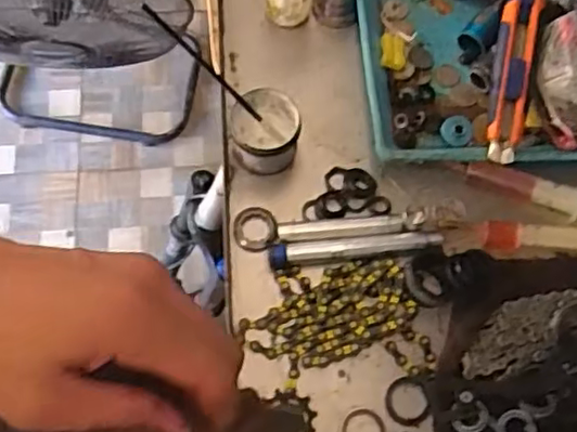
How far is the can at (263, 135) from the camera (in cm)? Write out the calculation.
Edge pixels: (264, 87), (264, 176)
True size: about 7.0 cm
Size in pixels = 176 - 87 = 89 px
Focal length: about 690 px
Distance from the camera = focal length * true size / size in pixels = 690 * 7.0 / 89 = 54.3 cm
